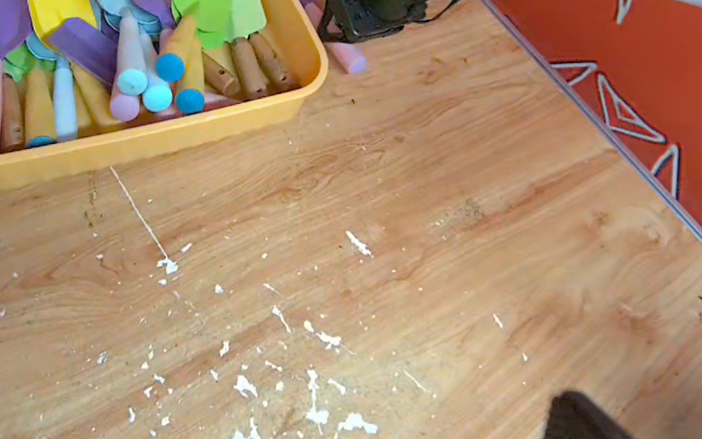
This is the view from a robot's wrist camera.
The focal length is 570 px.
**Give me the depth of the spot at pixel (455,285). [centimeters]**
57.3

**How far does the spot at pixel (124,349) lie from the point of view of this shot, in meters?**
0.439

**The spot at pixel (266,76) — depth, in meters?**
0.588

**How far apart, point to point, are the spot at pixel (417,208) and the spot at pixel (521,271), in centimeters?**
11.2

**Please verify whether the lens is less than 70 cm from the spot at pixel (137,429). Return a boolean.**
True

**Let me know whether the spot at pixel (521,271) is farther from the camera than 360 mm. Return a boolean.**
True

